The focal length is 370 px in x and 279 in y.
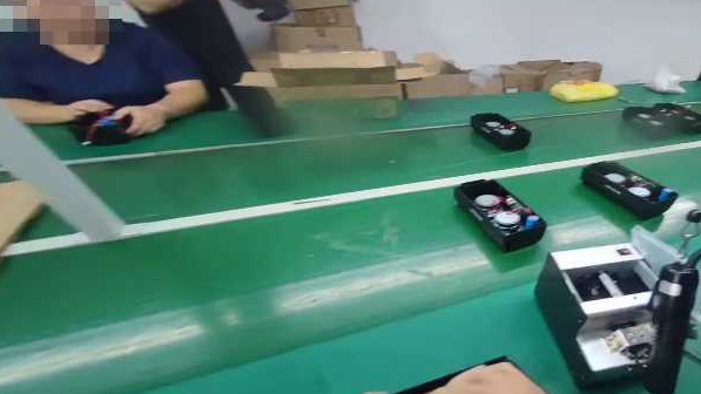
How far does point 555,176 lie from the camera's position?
0.78 m

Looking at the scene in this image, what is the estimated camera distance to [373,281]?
2.032 ft

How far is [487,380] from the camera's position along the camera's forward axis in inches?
11.95

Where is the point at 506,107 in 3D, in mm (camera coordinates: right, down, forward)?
(567, -459, 1321)

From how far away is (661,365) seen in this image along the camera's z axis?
306 mm

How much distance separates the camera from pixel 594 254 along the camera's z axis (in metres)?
0.41

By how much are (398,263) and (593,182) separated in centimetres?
52.6

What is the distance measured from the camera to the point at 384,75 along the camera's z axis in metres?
1.17

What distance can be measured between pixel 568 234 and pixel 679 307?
1.432ft

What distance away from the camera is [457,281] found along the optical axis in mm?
576

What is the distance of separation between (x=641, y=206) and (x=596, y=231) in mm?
137

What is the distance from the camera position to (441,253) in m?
0.68

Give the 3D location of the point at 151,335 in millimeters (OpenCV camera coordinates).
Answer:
(-228, 228, 580)

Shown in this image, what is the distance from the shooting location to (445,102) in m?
1.39

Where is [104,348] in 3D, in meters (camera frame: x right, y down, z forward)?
(-0.271, 0.240, 0.578)

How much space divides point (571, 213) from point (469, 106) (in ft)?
2.59
